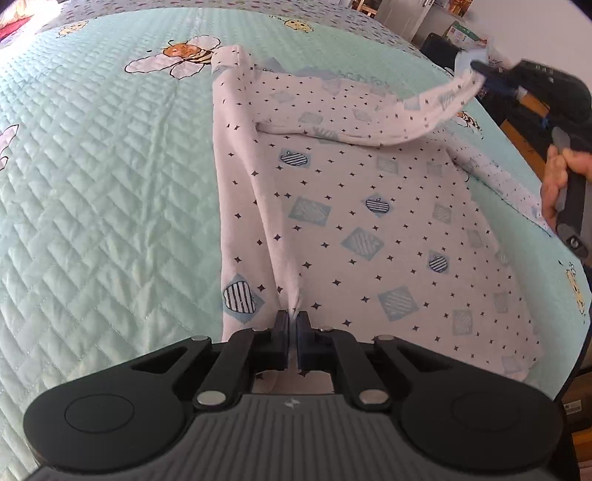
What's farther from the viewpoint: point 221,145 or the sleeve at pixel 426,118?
The sleeve at pixel 426,118
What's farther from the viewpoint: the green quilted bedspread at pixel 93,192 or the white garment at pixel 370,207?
The white garment
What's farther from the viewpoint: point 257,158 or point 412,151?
Point 412,151
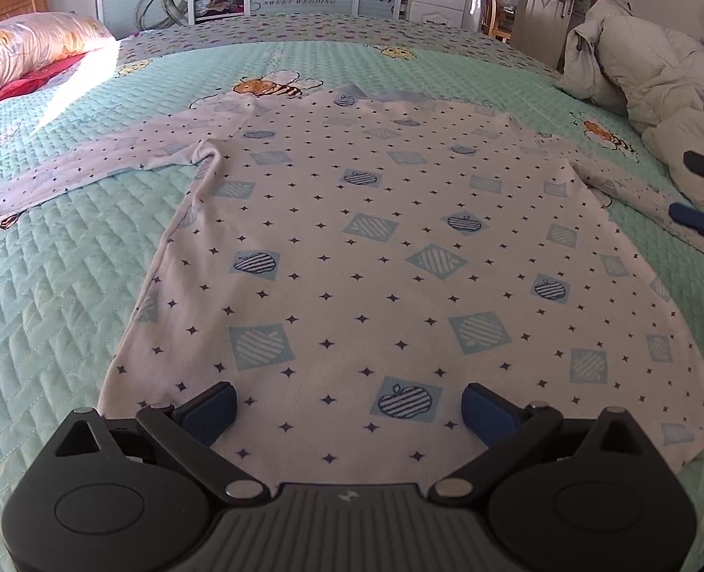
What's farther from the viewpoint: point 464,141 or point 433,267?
Point 464,141
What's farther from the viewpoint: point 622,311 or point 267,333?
Point 622,311
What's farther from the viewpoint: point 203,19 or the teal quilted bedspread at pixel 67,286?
Point 203,19
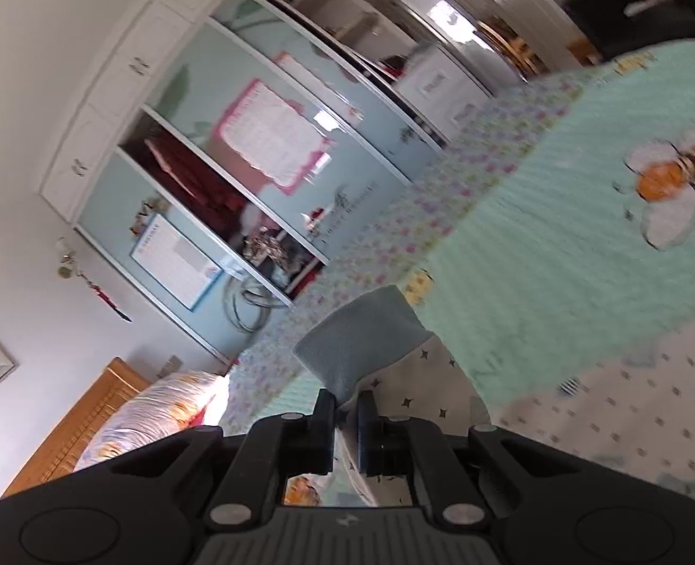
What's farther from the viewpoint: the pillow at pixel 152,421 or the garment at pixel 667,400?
The pillow
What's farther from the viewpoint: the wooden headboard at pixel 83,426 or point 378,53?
Point 378,53
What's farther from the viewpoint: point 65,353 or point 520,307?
Point 65,353
